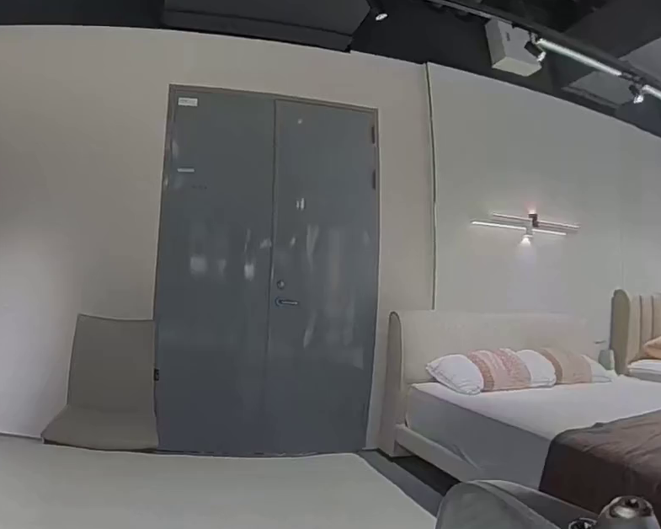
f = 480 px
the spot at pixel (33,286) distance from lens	2.43 meters
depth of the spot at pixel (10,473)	0.87 meters
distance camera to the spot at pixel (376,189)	3.28 meters
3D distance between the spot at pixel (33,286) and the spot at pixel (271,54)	2.21 meters
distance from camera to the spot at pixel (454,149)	3.51 meters
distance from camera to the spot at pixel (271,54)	3.09 meters
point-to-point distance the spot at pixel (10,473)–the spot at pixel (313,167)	2.61 meters
